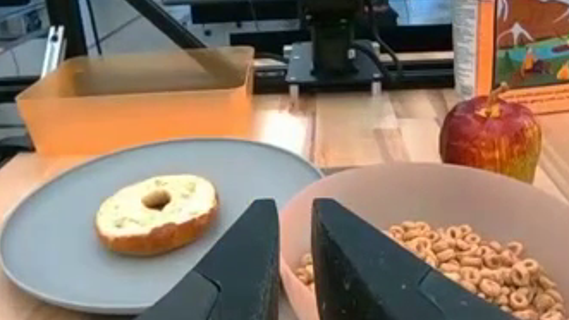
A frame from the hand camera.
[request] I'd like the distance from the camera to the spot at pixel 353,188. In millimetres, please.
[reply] 382mm
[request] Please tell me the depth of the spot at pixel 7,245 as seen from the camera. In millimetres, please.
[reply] 424mm
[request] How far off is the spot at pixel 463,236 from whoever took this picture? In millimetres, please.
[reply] 369mm
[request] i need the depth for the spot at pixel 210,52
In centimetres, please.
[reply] 73.7cm
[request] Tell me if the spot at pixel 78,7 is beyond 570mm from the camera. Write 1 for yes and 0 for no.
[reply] 1
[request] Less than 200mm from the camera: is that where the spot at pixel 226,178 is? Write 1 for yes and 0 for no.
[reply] 0
